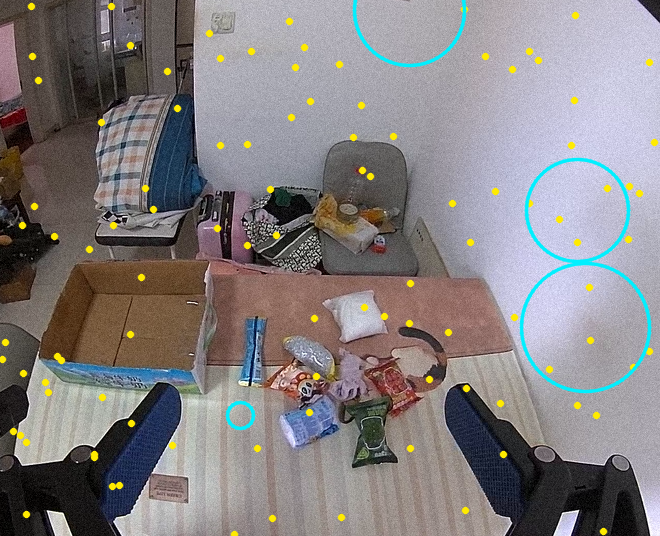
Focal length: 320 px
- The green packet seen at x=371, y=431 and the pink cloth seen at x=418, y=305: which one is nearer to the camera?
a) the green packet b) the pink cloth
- a)
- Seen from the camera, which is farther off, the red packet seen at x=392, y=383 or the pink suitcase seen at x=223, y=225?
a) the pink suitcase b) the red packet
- a)
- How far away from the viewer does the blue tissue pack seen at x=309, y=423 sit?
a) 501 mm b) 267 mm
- a)
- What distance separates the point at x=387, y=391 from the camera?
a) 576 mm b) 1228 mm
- a)
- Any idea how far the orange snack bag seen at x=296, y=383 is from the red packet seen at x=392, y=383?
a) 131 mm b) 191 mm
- b)
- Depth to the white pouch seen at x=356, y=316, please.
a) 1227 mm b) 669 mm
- b)
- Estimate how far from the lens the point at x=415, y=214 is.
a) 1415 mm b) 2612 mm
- a)
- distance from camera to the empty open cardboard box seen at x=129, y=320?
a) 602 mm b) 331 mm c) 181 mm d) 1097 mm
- a)
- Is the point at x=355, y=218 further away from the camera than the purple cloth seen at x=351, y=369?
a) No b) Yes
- b)
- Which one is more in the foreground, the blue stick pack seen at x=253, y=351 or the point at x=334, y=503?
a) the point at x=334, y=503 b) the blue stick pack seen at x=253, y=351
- a)
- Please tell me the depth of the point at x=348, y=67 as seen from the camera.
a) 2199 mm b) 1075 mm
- b)
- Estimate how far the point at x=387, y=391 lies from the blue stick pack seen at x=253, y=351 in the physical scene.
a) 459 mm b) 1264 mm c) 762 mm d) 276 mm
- d)
